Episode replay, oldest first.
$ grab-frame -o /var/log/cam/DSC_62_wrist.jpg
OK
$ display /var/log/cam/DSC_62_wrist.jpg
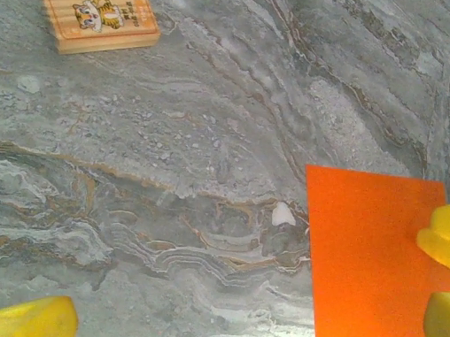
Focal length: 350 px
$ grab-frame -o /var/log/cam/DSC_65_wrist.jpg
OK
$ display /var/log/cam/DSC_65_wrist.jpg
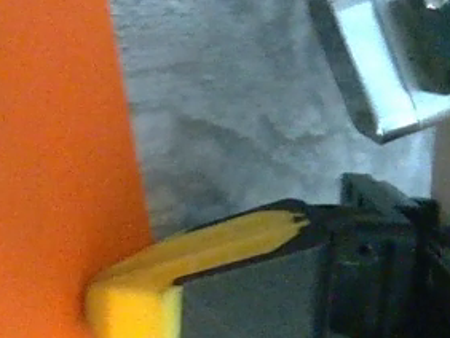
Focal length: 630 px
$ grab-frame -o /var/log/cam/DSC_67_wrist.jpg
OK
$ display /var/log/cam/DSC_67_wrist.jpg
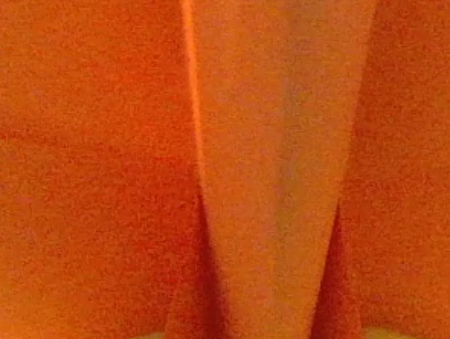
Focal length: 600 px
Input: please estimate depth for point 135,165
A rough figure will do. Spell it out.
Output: nine centimetres
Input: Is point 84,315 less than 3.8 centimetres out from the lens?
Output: no
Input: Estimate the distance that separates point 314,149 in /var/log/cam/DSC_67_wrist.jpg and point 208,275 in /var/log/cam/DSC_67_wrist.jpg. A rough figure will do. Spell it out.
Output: two centimetres
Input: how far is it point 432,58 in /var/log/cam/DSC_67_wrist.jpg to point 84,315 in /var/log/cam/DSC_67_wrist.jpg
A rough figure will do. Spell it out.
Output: six centimetres
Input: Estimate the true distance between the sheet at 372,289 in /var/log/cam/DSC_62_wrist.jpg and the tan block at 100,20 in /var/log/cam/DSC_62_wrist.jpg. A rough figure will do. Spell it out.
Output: twenty-eight centimetres
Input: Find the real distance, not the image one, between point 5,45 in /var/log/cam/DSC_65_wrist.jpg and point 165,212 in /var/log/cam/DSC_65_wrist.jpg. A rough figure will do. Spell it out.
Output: eight centimetres
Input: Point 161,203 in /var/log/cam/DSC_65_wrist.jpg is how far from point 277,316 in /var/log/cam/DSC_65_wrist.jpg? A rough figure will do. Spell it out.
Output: six centimetres
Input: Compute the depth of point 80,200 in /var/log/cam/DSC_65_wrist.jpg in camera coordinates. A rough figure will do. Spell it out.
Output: seventeen centimetres
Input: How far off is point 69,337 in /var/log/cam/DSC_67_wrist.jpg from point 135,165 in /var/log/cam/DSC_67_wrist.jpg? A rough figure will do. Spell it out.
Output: three centimetres
